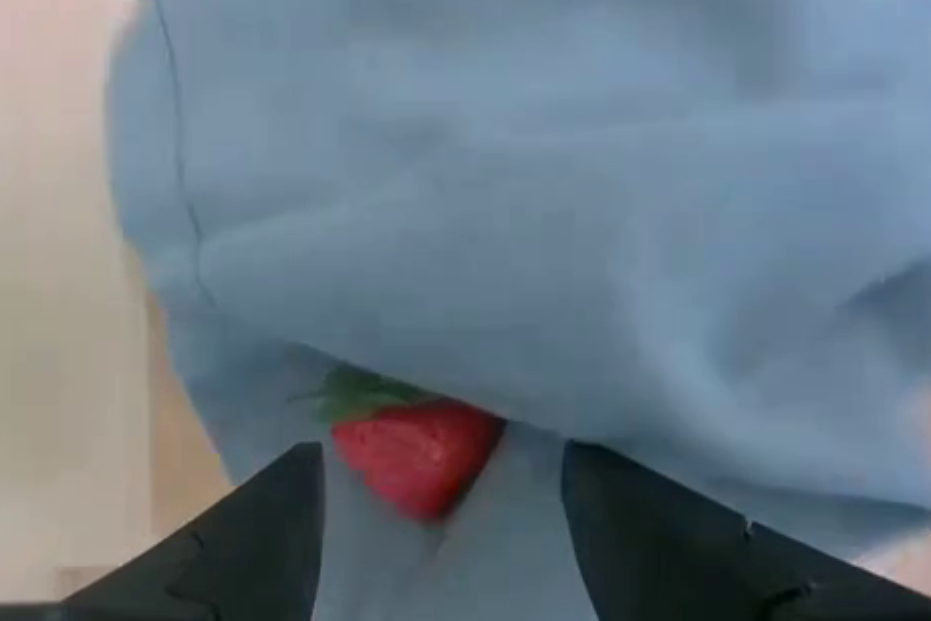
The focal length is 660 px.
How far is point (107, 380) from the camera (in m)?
0.144
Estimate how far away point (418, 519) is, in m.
0.122
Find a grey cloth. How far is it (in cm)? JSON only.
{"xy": [615, 206], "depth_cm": 9.2}
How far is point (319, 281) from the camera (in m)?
0.102
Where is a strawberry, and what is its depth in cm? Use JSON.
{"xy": [414, 438], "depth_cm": 11.6}
